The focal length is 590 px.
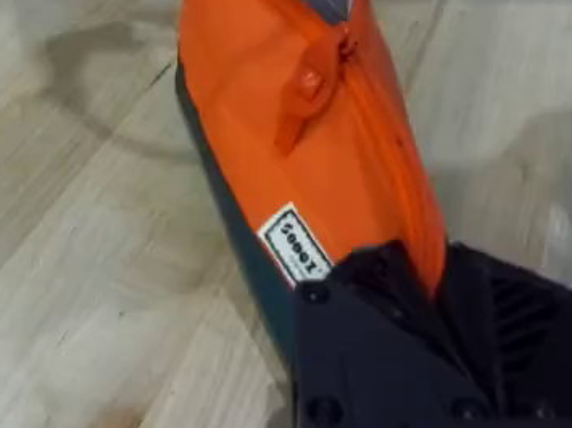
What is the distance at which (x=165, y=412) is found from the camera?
0.230 metres

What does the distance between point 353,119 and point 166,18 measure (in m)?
0.215

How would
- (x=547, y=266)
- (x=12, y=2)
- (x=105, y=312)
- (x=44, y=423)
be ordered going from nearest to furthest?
1. (x=44, y=423)
2. (x=105, y=312)
3. (x=547, y=266)
4. (x=12, y=2)

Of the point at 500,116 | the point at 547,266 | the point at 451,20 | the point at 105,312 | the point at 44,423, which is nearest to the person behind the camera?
the point at 44,423

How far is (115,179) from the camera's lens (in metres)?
0.293

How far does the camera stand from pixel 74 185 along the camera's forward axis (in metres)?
0.288

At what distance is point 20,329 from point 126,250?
55mm

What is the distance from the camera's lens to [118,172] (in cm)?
29.5

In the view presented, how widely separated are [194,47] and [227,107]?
0.037 meters

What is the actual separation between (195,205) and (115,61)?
11.4 centimetres

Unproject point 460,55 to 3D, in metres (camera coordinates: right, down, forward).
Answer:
(0.109, -0.099, 0.368)

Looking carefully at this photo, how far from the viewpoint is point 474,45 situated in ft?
1.229

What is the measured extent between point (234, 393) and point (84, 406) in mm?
58

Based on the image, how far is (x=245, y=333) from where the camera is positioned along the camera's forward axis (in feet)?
0.823

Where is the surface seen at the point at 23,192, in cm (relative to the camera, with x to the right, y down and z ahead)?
(-12.7, -1.1, 28.4)

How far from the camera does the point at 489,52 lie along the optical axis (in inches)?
14.63

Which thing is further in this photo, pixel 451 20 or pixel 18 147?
pixel 451 20

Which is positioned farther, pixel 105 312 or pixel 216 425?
pixel 105 312

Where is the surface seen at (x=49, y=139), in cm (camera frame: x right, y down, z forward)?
(-12.3, -3.9, 30.4)

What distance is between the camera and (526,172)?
316 mm

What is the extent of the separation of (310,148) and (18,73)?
20.8 cm

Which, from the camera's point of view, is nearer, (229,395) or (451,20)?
(229,395)

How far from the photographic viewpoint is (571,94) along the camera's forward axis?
0.355 metres
